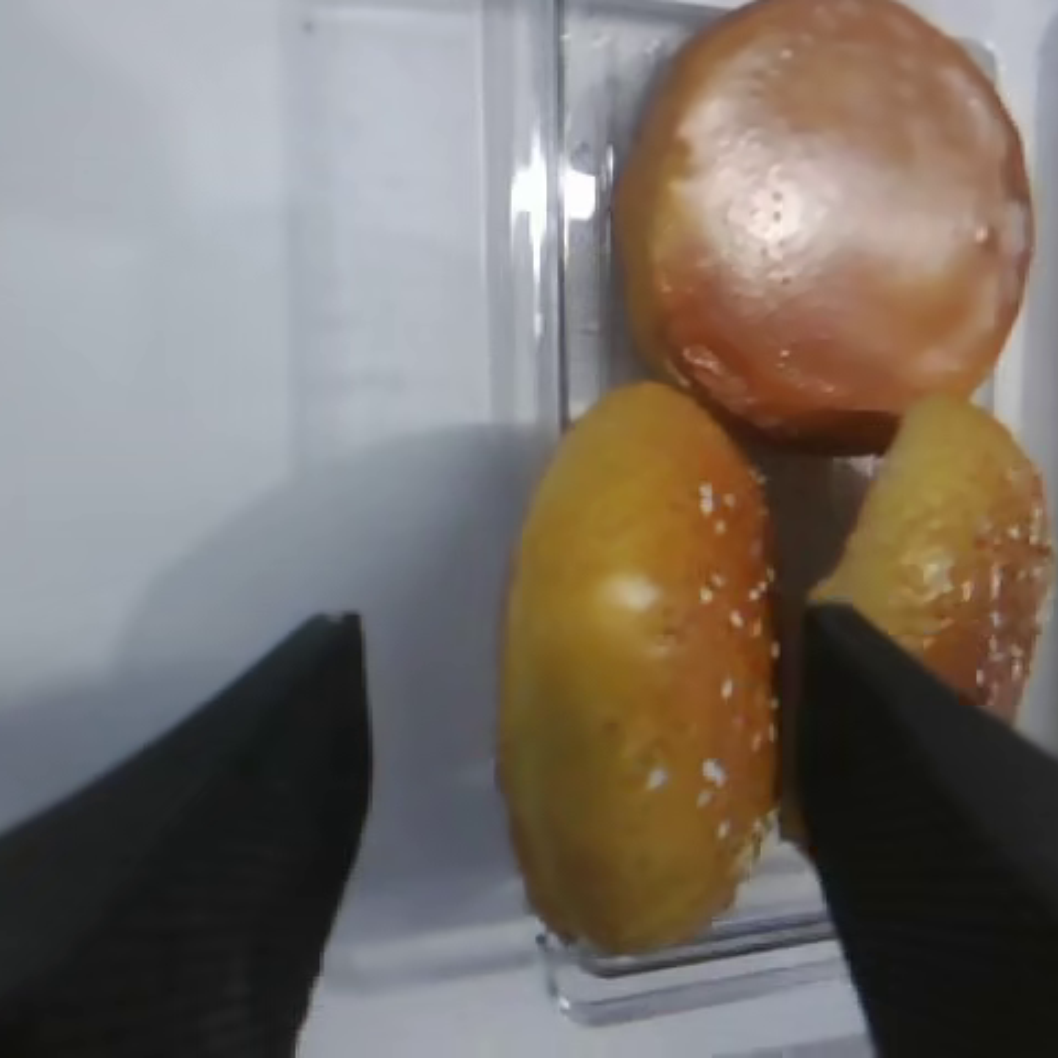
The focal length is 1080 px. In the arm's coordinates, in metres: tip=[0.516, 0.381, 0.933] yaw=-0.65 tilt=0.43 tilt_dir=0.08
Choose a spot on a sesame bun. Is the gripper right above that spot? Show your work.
Sesame bun: at (640, 660)
Going straight down, the gripper lands at: (527, 678)
Error right in the image ~ 0.014 m
Error up in the image ~ 0.002 m
Image right, in the arm's axes = (cos(yaw), sin(yaw)) = (cos(-0.65), sin(-0.65)) = (0.796, -0.605)
Image up, in the arm's axes = (-sin(yaw), cos(yaw)) = (0.605, 0.796)
Move = error right * image right + error up * image up = 0.014 * (0.796, -0.605) + 0.002 * (0.605, 0.796) = (0.012, -0.007) m
Goal = tip + move = (0.516, 0.381) + (0.012, -0.007) = (0.528, 0.374) m
Length of the move = sqrt(0.012**2 + (-0.007)**2) = 0.014 m
Lined up (within 0.02 m)? 0.014 < 0.02, so yes
